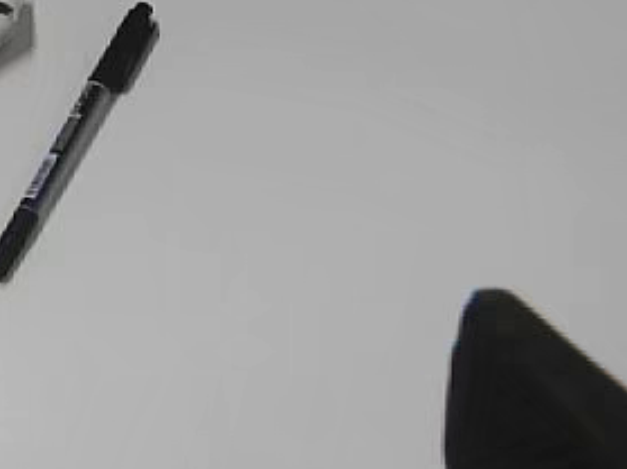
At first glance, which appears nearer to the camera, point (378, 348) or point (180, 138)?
point (378, 348)

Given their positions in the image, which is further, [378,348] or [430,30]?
[430,30]

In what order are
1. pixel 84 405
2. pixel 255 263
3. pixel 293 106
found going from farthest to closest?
pixel 293 106 > pixel 255 263 > pixel 84 405

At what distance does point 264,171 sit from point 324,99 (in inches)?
1.75

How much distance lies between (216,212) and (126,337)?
6.1 centimetres

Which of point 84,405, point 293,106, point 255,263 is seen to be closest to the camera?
point 84,405

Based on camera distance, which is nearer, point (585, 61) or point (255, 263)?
point (255, 263)

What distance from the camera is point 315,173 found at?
0.42 m

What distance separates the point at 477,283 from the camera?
40.3cm

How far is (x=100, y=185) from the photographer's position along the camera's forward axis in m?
0.41

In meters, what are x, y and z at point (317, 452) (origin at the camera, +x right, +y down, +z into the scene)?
(0.001, 0.070, 0.363)

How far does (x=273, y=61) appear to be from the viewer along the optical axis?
45.3cm

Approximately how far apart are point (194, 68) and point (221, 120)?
0.096 ft

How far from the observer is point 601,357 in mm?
392

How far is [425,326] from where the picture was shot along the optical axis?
0.39 metres

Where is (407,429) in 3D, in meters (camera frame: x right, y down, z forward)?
(0.030, 0.063, 0.370)

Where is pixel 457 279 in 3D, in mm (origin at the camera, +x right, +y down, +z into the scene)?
(51, 16, 403)

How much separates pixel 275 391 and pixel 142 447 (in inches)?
1.87

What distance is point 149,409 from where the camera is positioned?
0.36 meters

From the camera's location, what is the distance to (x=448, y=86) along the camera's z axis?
0.45m

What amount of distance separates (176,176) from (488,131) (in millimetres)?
125

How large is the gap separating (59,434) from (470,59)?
227 mm

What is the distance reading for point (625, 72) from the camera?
1.526ft
